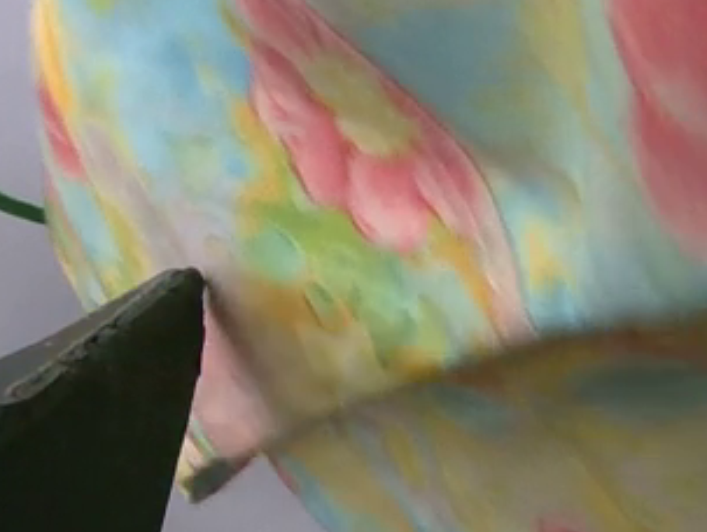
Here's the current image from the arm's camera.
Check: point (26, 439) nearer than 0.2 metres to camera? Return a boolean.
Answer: True
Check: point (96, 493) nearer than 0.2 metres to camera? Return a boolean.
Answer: True
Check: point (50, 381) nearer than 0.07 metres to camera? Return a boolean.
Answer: False
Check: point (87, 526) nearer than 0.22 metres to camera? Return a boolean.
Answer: True
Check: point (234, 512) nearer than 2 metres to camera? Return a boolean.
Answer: True
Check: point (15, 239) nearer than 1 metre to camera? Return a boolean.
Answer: True
